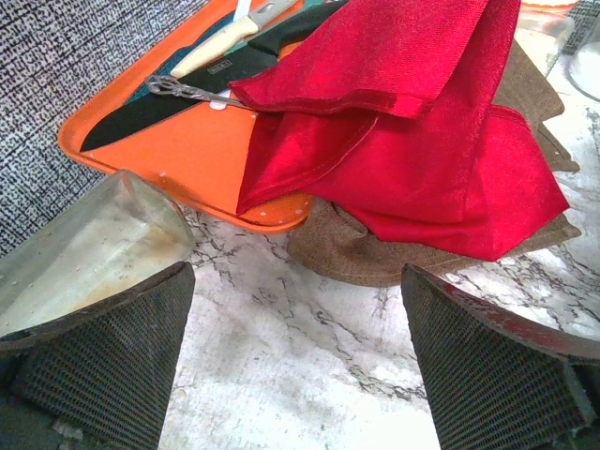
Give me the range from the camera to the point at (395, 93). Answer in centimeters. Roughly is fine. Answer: It's roughly 15 cm from the lens.
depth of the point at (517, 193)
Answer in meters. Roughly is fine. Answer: Approximately 0.25 m.
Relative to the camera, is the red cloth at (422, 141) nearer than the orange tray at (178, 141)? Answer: yes
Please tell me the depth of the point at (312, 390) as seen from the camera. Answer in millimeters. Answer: 197 mm from the camera.
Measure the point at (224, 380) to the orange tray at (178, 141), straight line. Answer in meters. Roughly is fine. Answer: Around 0.19 m.
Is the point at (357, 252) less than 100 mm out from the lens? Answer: no
